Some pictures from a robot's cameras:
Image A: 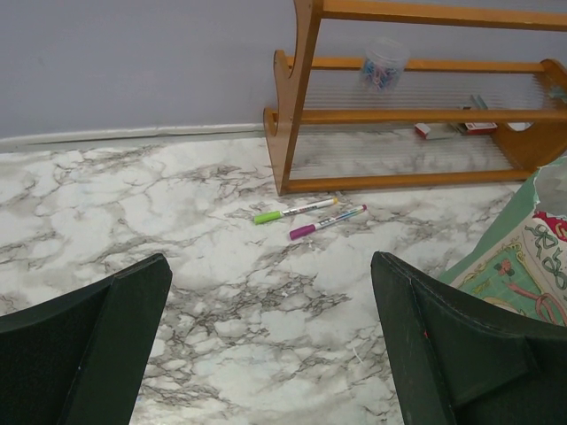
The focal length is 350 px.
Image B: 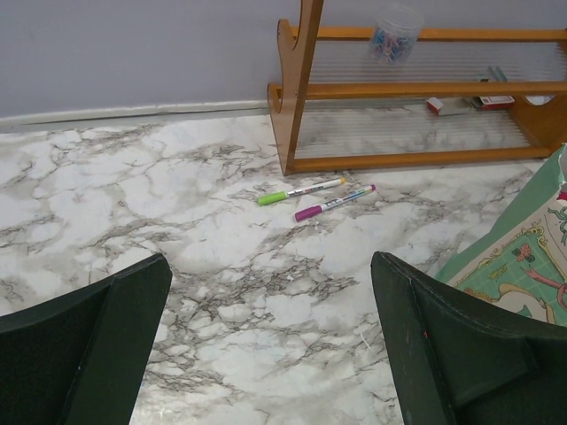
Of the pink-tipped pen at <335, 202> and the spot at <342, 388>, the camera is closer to the spot at <342, 388>.
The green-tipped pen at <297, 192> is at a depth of fifty-two centimetres.
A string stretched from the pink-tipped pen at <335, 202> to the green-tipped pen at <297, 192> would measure six centimetres.
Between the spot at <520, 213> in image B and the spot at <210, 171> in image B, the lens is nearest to the spot at <520, 213> in image B.
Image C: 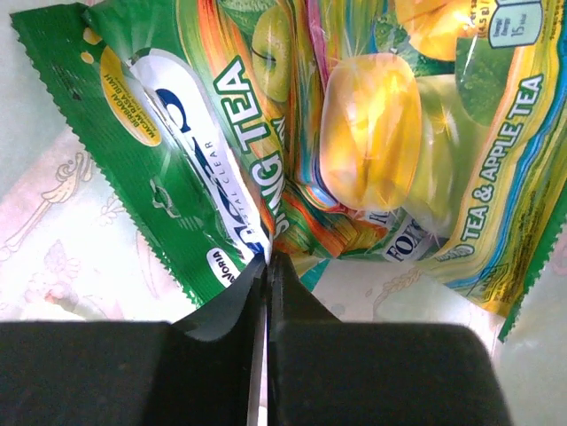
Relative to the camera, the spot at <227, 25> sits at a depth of eleven centimetres.
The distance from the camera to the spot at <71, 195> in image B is forty-eight centimetres.
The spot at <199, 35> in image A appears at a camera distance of fifty-one centimetres.
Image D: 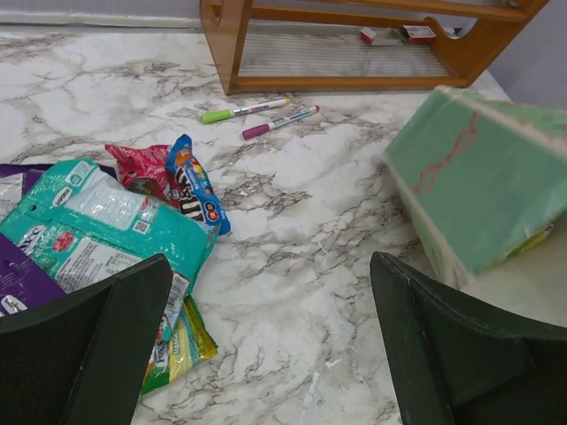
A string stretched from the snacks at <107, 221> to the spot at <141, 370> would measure twenty-two centimetres.
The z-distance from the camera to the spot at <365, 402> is thirty-six centimetres.
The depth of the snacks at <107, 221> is thirty centimetres.
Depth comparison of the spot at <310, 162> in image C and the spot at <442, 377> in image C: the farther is the spot at <310, 162> in image C.
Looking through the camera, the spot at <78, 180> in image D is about thirty-two centimetres away.
